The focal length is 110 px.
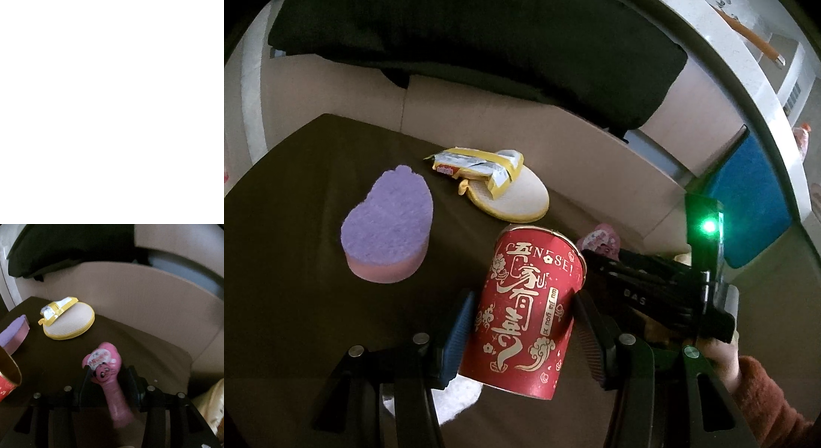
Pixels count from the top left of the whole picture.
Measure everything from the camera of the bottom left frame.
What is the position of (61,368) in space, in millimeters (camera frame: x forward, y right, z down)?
(129, -69, 45)

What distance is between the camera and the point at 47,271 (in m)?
0.17

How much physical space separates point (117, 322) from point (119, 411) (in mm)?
145

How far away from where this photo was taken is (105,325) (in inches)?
7.45

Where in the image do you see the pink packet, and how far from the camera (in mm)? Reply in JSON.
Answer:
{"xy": [107, 375], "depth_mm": 96}

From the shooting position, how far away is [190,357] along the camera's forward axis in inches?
5.50

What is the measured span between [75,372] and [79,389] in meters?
0.06

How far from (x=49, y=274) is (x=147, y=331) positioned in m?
0.27

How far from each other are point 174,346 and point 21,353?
0.893 feet

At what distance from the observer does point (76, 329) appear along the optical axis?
0.16 m

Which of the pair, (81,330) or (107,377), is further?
(81,330)

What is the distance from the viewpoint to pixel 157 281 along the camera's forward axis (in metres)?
0.11

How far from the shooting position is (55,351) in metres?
0.15

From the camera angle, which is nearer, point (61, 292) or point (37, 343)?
point (37, 343)

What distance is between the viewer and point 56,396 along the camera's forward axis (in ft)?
0.21

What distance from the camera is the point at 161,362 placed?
5.41 inches

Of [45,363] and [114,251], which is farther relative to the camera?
[45,363]

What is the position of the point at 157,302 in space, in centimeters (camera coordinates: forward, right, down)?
(13.0, 6.2, -4.6)
